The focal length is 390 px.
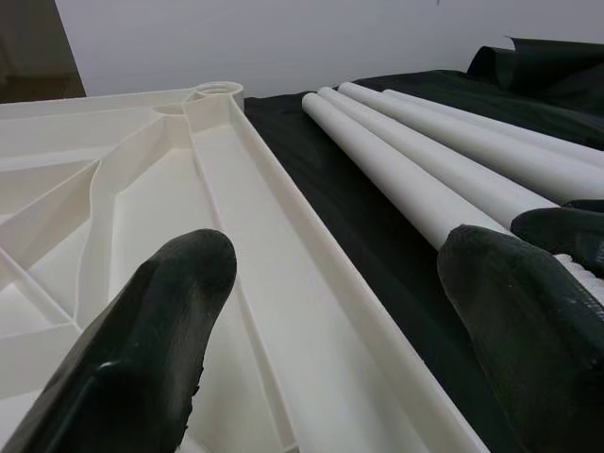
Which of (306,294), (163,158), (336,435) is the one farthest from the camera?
(163,158)

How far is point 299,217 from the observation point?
243mm

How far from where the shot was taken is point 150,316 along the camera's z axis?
0.205 ft

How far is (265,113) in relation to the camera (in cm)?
53.8

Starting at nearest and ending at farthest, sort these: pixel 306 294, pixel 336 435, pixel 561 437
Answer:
pixel 561 437 → pixel 336 435 → pixel 306 294

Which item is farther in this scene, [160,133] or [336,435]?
[160,133]

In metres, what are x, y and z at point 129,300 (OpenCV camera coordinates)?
(-0.030, 0.013, 0.065)

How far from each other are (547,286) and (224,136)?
368 millimetres

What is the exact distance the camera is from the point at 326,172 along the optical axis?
38.2 centimetres

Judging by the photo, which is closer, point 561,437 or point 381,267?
point 561,437

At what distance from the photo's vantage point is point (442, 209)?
0.737ft

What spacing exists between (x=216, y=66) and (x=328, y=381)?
1.481ft

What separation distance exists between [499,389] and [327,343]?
10.1 cm

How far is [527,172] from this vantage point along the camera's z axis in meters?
0.272

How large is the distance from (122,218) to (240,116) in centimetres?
17.7

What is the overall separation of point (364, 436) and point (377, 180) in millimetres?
195

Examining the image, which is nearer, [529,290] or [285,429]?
[529,290]

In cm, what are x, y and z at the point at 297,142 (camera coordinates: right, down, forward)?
(-0.9, -9.8, 45.7)

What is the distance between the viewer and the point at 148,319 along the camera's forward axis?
0.203 feet

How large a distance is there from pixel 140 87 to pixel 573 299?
51.0 cm

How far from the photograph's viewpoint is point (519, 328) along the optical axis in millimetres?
68

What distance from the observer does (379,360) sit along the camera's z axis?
0.157 meters

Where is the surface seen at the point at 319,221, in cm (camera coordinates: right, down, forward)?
(0.8, -0.2, 22.8)
